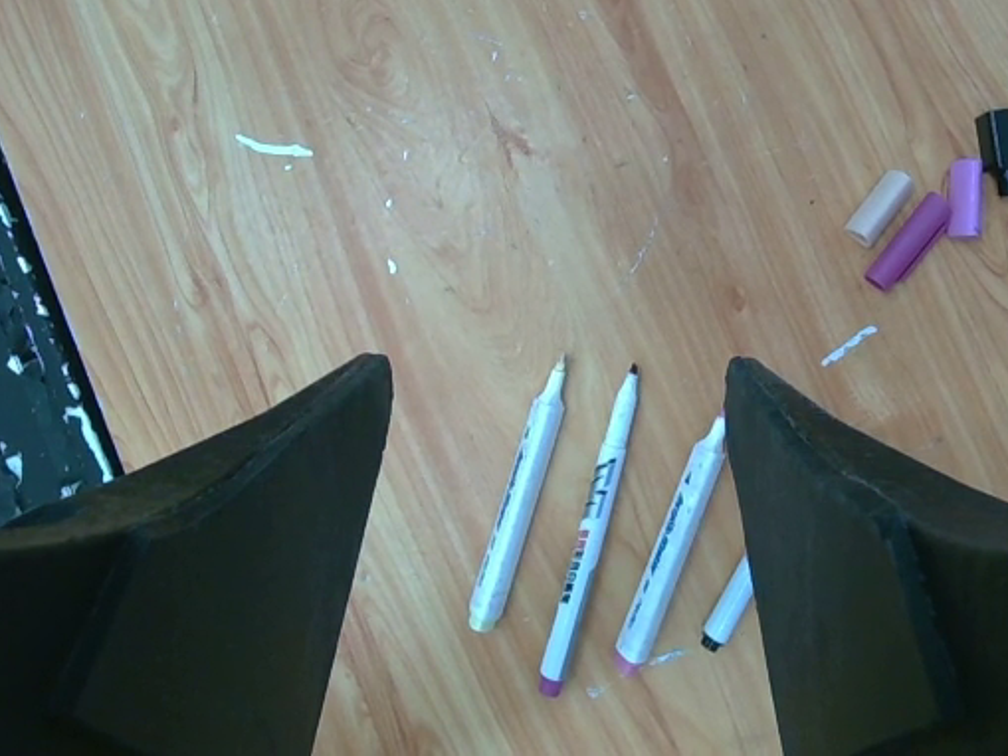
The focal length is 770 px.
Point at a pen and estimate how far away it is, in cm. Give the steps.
Location: (597, 517)
Edges: (547, 696), (637, 367)
Apparent span = sqrt((637 - 547)**2 + (696 - 367)**2) = 341 px
Actual span ~ 13.2 cm
Depth = focal length * actual span / apparent span = 770 * 13.2 / 341 = 29.8 cm
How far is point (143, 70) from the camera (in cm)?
32.6
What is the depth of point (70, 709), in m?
0.062
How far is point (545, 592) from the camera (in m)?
0.307
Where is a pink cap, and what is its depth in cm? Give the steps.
Location: (917, 236)
Edges: (878, 286), (945, 200)
Apparent span = sqrt((945 - 878)**2 + (286 - 200)**2) = 109 px
Actual span ~ 4.2 cm
Depth = focal length * actual span / apparent span = 770 * 4.2 / 109 = 29.7 cm
